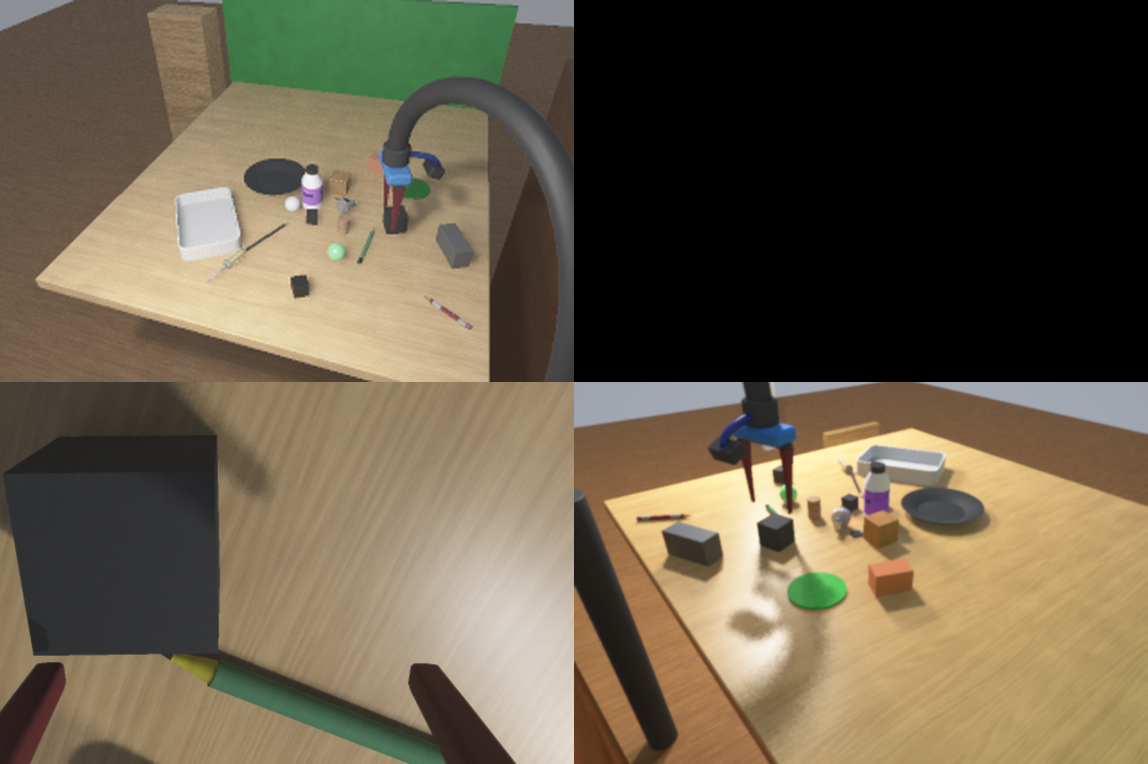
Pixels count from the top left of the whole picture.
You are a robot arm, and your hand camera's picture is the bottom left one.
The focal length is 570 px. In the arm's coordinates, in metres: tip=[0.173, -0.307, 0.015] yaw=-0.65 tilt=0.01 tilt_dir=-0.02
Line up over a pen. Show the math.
Pen: at (309, 709)
Spot straight below the gripper: (233, 581)
Error right in the image ≈ 0.026 m
Error up in the image ≈ -0.044 m
Image right, in the arm's axes = (cos(yaw), sin(yaw)) = (cos(-0.65), sin(-0.65)) = (0.796, -0.605)
Image up, in the arm's axes = (-sin(yaw), cos(yaw)) = (0.605, 0.796)
Move = error right × image right + error up × image up = 0.026 × (0.796, -0.605) + (-0.044) × (0.605, 0.796) = (-0.006, -0.051) m
Target = tip + move = (0.173, -0.307) + (-0.006, -0.051) = (0.167, -0.358) m
Length of the move = √((-0.006)² + (-0.051)²) = 0.051 m
Lined up before moving (within 0.02 m)? 0.051 ≥ 0.02, so no
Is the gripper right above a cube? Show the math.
Cube: at (120, 544)
Spot straight below the gripper: (233, 581)
Error right in the image ≈ -0.028 m
Error up in the image ≈ 0.030 m
Image right, in the arm's axes = (cos(yaw), sin(yaw)) = (cos(-0.65), sin(-0.65)) = (0.796, -0.605)
Image up, in the arm's axes = (-sin(yaw), cos(yaw)) = (0.605, 0.796)
Move = error right × image right + error up × image up = -0.028 × (0.796, -0.605) + 0.030 × (0.605, 0.796) = (-0.004, 0.041) m
Target = tip + move = (0.173, -0.307) + (-0.004, 0.041) = (0.169, -0.266) m
Length of the move = √((-0.004)² + 0.041²) = 0.041 m
Lined up (within 0.02 m)? 0.041 ≥ 0.02, so no
